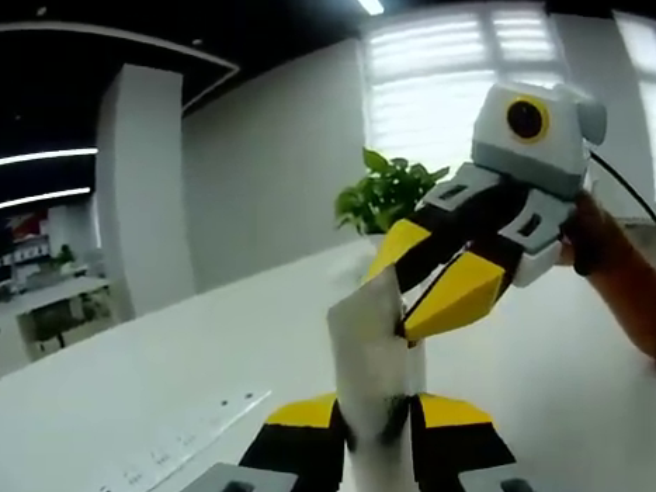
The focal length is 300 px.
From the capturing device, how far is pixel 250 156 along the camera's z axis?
119.19 inches

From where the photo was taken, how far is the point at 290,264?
1284 millimetres

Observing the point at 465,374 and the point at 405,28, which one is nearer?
the point at 465,374

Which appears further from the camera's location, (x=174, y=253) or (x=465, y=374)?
(x=174, y=253)

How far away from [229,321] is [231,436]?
0.41m

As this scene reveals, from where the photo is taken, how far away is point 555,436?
0.17 m

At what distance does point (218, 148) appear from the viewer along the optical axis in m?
3.27

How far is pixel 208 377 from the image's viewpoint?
403 millimetres

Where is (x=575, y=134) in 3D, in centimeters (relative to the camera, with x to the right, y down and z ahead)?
(13.3, -6.5, 11.4)

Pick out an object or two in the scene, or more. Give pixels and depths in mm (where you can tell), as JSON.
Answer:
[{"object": "socket strip", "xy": [176, 446], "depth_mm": 244}, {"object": "white table", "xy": [63, 416]}, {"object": "potted plant", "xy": [386, 187], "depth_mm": 815}, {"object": "white squeeze tube", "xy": [372, 361], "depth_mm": 99}]

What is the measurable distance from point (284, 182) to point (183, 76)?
1611 millimetres

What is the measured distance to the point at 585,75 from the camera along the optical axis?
1.39 m

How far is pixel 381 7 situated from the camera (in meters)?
1.79

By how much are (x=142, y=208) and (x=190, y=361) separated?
226.5 centimetres

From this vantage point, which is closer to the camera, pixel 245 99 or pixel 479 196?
pixel 479 196

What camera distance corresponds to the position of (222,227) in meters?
3.35

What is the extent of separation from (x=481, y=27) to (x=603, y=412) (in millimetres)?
2802

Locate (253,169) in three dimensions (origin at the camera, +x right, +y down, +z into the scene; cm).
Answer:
(-80.0, -80.3, 302.3)
